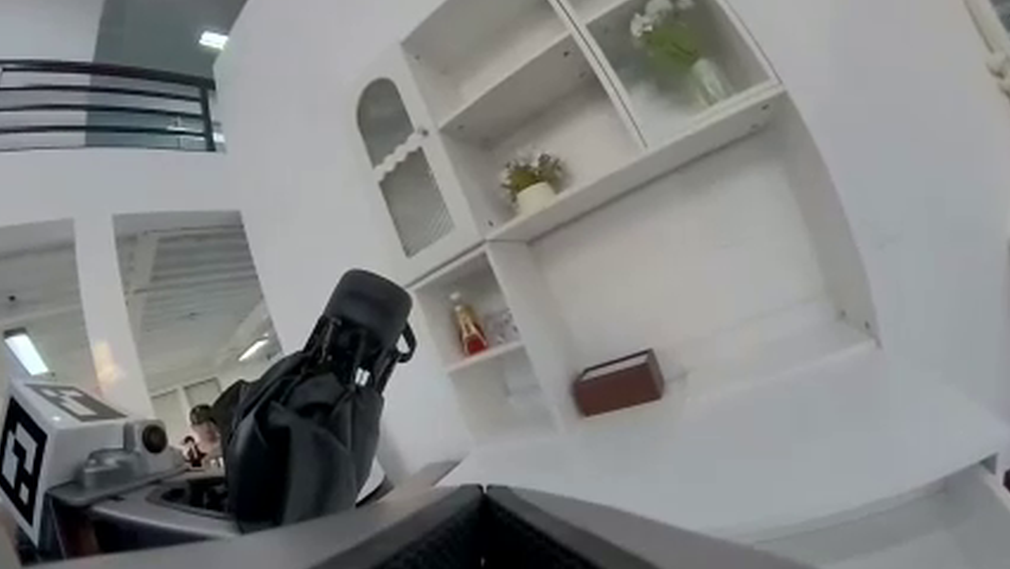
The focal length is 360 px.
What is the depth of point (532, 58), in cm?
70.0
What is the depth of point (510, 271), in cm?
87.6
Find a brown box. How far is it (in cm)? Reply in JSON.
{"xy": [634, 380], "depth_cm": 81.7}
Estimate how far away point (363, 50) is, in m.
1.210
